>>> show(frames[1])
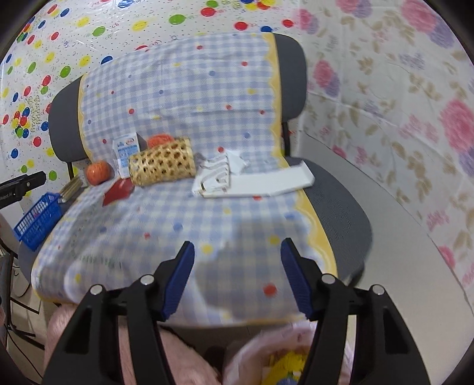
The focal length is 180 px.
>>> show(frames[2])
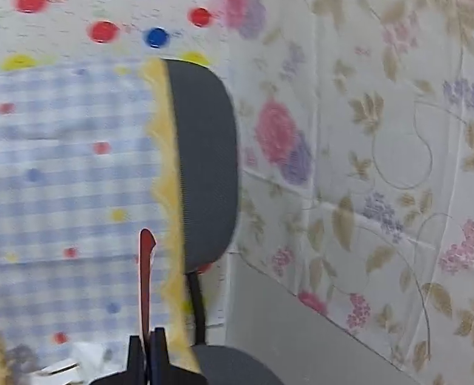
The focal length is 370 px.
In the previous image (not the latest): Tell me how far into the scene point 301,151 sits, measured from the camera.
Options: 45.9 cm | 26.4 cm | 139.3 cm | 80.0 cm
80.0 cm
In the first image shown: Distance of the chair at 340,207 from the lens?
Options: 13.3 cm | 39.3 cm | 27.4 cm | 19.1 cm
27.4 cm
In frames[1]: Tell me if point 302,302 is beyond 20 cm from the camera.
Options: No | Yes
No
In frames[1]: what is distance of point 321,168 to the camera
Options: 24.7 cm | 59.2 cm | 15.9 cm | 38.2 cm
38.2 cm
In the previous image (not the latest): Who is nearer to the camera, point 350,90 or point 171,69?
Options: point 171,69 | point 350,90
point 171,69
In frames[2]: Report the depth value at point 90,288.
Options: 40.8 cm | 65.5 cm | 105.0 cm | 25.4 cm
40.8 cm
